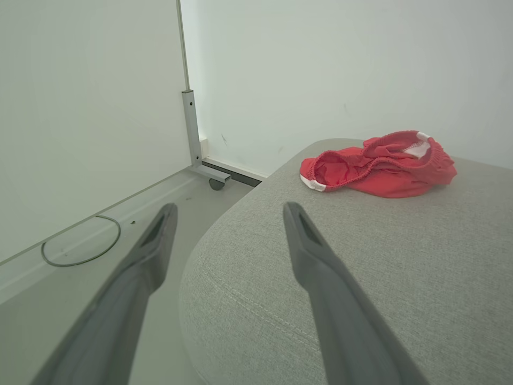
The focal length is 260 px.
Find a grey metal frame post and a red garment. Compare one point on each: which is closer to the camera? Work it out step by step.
Grey metal frame post: pixel (218, 177), depth ≈ 108.3 cm
Red garment: pixel (394, 169), depth ≈ 35.7 cm
Depths: 35.7 < 108.3
Closer: red garment
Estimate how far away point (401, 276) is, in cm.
26.9
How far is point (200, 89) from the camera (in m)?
1.04
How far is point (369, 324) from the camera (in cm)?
6.0
